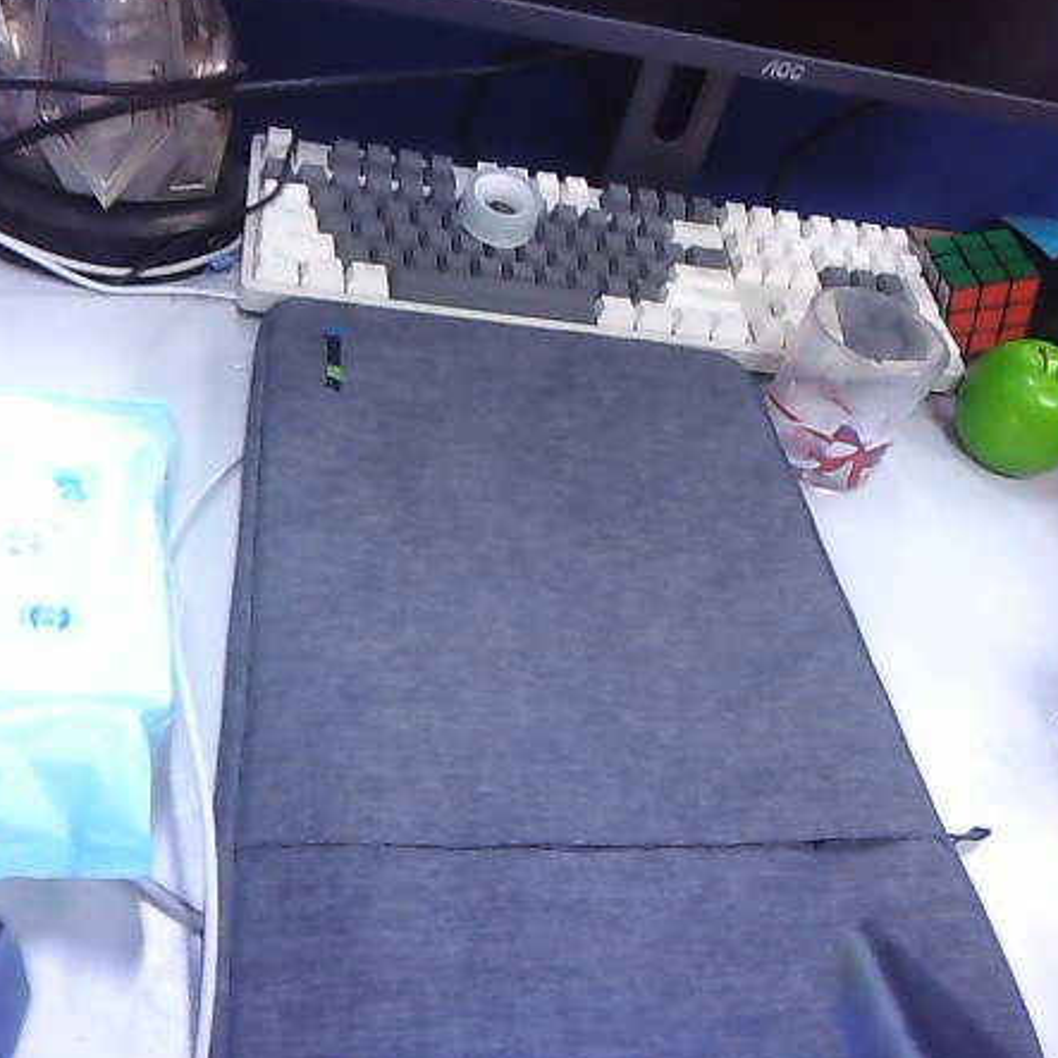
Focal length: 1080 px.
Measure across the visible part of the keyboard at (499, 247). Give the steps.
Real span: about 43.1 cm
Opposite edges: (249, 218), (934, 299)
Apparent span = sqrt((934 - 249)^2 + (299 - 218)^2) = 690 px
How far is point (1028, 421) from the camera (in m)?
0.637
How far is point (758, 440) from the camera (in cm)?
57.5
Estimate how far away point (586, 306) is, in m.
0.610
